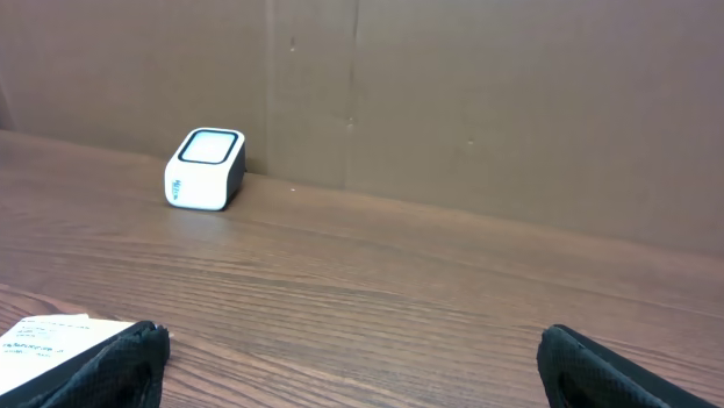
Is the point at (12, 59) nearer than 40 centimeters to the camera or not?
No.
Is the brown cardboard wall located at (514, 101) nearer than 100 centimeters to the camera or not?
Yes.
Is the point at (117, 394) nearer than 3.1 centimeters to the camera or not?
No.
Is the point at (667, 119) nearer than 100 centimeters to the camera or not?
Yes.
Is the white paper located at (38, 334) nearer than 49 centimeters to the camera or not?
Yes.
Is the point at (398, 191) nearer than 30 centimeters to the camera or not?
No.
